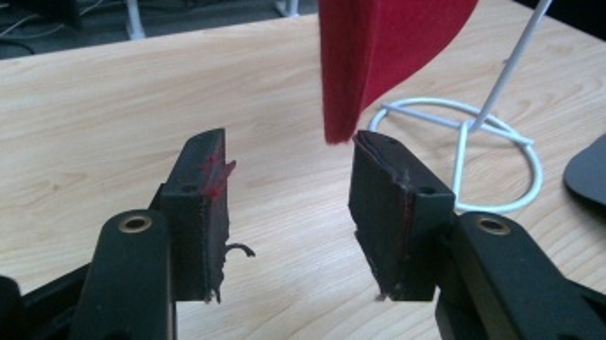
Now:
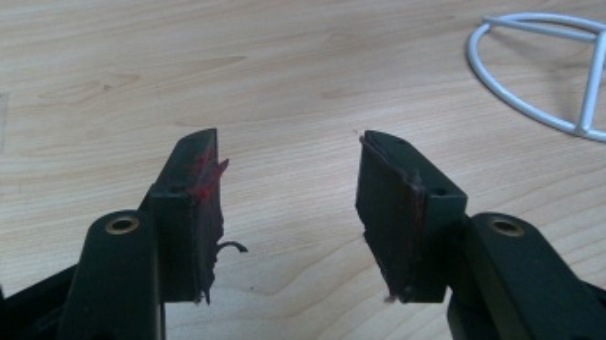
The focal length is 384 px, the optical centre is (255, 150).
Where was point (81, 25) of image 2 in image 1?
[31, 124]
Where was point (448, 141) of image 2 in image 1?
[350, 221]
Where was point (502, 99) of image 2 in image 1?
hidden
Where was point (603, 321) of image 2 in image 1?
on the gripper
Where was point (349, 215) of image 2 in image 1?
[267, 296]
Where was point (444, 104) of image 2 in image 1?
[348, 186]
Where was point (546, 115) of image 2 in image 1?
hidden
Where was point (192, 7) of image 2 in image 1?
[135, 102]
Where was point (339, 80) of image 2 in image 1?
[262, 168]
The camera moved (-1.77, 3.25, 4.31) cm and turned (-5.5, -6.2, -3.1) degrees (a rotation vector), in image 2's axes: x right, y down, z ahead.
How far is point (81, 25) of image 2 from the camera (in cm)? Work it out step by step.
Same point in image 1: (31, 124)
Lens distortion: small
With the camera's turn undone = (31, 124) rotated by (5.5, 6.2, 3.1) degrees = (84, 78)
Parallax in y = 78 − 25 = 53 px
Pixels from centre = 78 − 150 = -72 px
Depth = (focal length × move down − pixels from centre × move ahead) ÷ parallax = (384 × 3.25 − (-72) × 4.31) ÷ 53 = (1248 − (-310.32)) ÷ 53 = 1558.32 ÷ 53 = 29.4 cm
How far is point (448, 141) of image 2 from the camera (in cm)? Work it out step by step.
Same point in image 1: (350, 221)
Lens distortion: small
With the camera's turn undone = (350, 221) rotated by (5.5, 6.2, 3.1) degrees = (391, 191)
Parallax in x = 391 − 448 = -57 px
Pixels from centre = 391 − 255 = 136 px
Depth = (focal length × move right − pixels from centre × move ahead) ÷ parallax = (384 × (-1.77) − 136 × 4.31) ÷ (-57) = (-679.68 − 586.16) ÷ (-57) = -1265.84 ÷ (-57) = 22.2 cm
